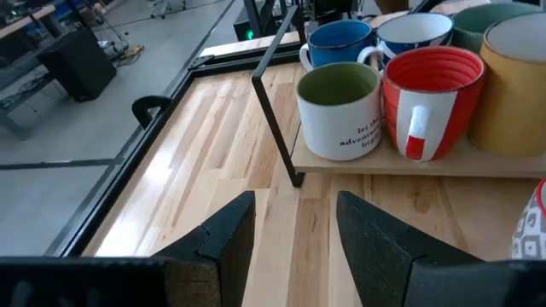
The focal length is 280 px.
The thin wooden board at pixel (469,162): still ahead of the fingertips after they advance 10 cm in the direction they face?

yes

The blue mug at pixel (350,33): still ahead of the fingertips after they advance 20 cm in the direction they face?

yes

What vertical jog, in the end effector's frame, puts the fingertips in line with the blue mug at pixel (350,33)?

up by 8.5 cm

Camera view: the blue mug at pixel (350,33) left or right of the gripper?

right

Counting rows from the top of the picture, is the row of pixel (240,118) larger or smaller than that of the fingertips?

smaller

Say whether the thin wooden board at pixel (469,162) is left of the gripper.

no

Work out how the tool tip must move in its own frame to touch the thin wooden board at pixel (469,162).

right by 20.8 cm; down by 5.6 cm; forward by 19.0 cm

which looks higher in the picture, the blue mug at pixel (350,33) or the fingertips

the blue mug at pixel (350,33)

